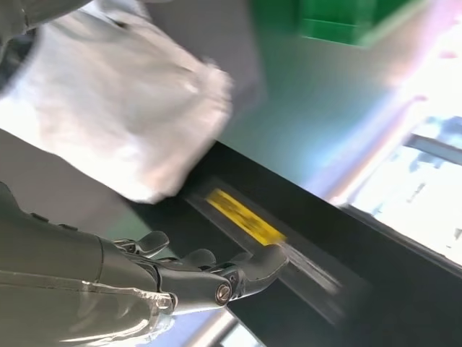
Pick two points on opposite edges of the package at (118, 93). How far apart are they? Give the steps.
Physical size ~ 15.0 cm
Edge pixels: (71, 164), (161, 31)
Size in pixels = sqrt((161 - 71)**2 + (164 - 31)**2) = 161 px
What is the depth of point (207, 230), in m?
0.330
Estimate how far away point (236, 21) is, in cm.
40.9
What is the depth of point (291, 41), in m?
0.548
